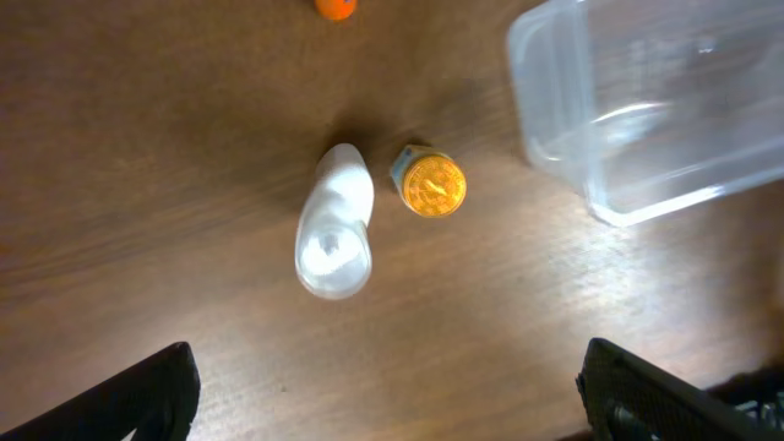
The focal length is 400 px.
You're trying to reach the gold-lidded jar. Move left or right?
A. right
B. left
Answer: A. right
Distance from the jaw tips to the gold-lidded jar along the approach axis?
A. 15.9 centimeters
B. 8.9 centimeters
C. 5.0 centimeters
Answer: A. 15.9 centimeters
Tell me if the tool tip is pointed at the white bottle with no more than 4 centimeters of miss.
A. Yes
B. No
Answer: A. Yes
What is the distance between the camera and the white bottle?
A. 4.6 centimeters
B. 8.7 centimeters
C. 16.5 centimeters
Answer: C. 16.5 centimeters
